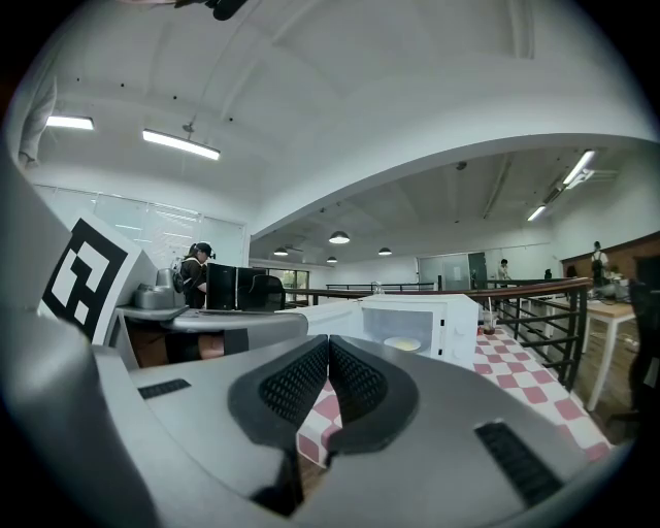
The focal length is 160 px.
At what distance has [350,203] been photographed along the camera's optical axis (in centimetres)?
435.0

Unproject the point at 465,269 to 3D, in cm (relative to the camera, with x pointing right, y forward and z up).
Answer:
(469.6, 442.9, -25.5)

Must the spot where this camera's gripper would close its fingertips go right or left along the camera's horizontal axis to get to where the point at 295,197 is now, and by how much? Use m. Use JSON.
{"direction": "left", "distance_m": 0.564}

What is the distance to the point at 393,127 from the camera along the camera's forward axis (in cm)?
134.0

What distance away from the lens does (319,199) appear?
1.956m

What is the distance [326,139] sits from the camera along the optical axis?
6.763 feet

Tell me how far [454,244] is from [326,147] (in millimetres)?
5155

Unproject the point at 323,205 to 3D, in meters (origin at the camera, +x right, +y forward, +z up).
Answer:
(-0.107, 2.104, 0.796)

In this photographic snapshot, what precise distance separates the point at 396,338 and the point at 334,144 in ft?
7.955

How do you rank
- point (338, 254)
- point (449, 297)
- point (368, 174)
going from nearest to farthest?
point (449, 297)
point (368, 174)
point (338, 254)

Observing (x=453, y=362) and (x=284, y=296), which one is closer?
(x=453, y=362)

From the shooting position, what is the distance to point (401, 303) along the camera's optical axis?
52.4 cm

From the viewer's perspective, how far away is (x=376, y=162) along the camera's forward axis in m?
1.435

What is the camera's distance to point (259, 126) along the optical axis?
217.2 centimetres

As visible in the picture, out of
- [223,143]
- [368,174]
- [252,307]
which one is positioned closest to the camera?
[252,307]

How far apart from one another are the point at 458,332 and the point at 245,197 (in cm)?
412.1

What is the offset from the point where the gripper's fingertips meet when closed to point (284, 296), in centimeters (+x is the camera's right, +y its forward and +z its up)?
(-48.5, 146.7, -30.6)

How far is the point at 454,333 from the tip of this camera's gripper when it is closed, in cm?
49.8

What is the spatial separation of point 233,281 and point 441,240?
6.067m

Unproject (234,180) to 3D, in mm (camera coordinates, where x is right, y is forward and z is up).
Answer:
(-2231, 3027, 1888)

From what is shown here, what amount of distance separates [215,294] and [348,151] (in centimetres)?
221.8

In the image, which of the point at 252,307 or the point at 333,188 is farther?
the point at 333,188

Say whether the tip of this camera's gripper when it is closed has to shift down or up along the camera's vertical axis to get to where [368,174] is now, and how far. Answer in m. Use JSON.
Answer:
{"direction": "up", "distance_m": 0.976}

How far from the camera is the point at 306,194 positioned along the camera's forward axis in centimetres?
216.5

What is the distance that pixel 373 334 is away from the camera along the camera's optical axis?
28.66 inches

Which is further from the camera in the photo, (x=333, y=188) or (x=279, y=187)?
(x=279, y=187)

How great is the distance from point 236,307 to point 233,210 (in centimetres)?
248.3
